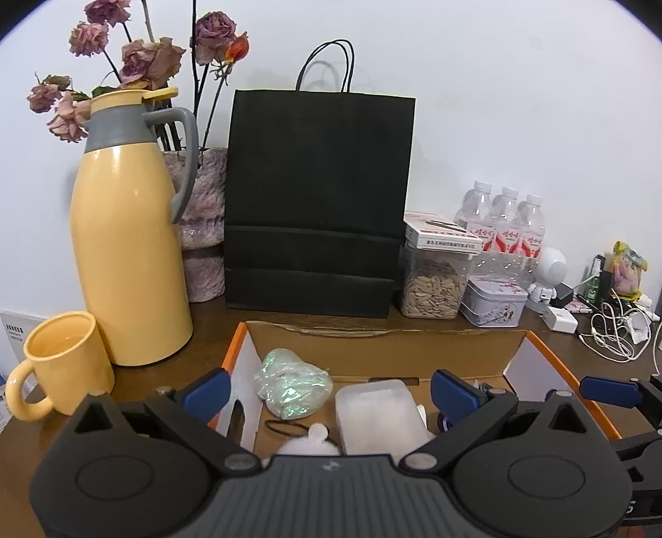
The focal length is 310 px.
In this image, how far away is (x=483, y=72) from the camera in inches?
15.75

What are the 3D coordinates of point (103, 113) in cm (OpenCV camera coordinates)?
(-23.9, -19.4, 20.9)

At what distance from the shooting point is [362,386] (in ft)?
0.827

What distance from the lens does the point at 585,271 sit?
22.67 inches

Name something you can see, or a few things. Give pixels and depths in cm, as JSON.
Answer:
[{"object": "seed jar", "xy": [432, 285], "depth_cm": 45.1}, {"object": "black paper bag", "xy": [318, 198], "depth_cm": 40.6}, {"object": "yellow thermos", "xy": [124, 248], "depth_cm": 26.1}, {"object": "iridescent bag", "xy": [293, 383], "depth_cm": 25.4}, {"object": "tin", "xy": [492, 304], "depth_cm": 44.8}, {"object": "white translucent plastic case", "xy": [378, 414], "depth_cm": 22.5}]

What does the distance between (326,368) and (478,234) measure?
0.360 meters

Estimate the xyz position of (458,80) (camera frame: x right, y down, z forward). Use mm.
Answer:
(225, -391, 412)

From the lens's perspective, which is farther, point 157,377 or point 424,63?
point 424,63

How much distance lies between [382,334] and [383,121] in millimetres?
275

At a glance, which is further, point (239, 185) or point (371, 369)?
point (239, 185)

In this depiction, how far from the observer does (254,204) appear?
40.8 cm

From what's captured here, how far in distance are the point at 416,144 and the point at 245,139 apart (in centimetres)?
28.7

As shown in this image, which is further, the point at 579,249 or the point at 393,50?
the point at 579,249

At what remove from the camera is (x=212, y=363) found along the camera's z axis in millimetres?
342

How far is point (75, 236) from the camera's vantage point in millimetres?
242

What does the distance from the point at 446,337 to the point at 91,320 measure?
1.269ft

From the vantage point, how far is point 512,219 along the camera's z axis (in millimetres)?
499

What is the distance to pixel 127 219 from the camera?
0.253 metres
